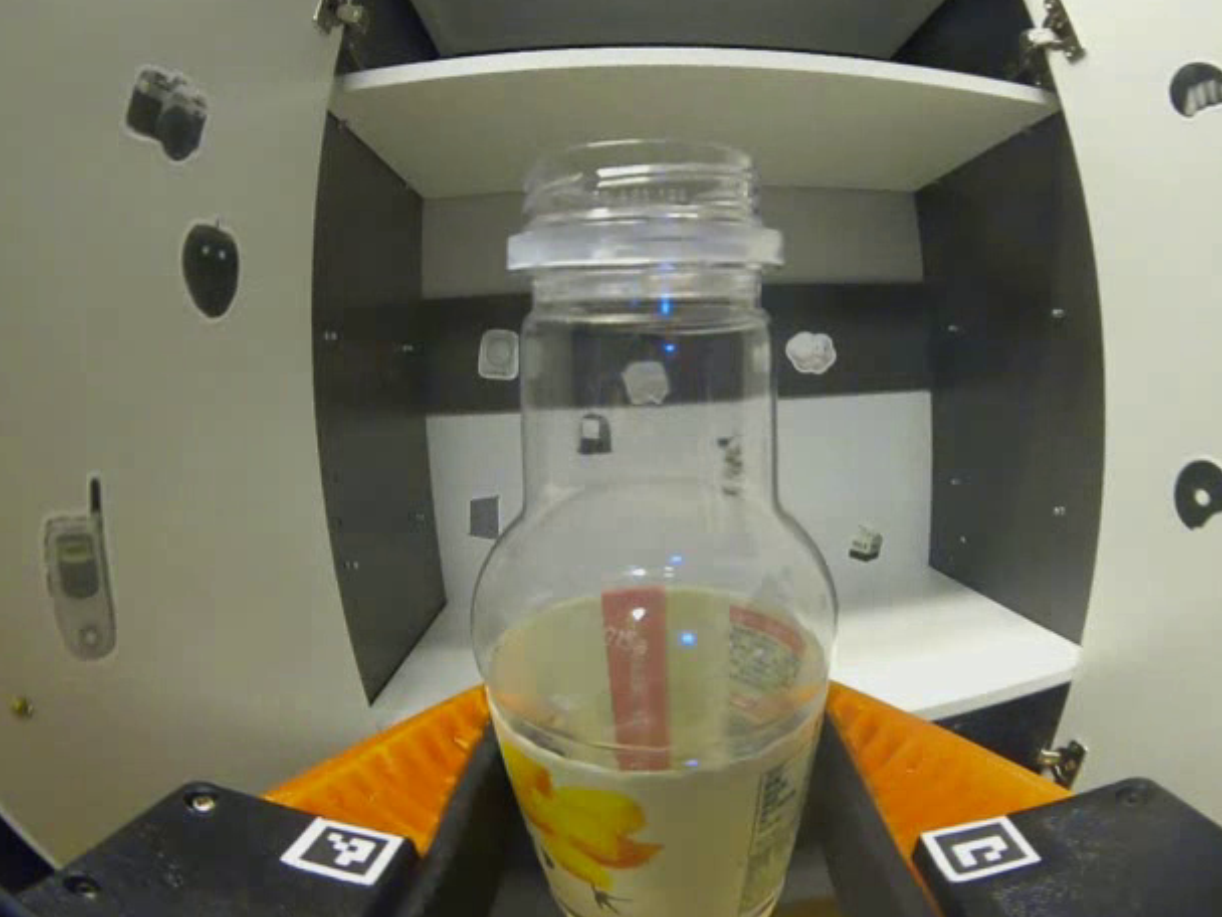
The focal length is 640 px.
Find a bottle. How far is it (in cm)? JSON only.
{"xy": [652, 612], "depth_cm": 8.9}
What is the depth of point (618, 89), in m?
0.369
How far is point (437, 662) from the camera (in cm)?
43.7
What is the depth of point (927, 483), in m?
0.621
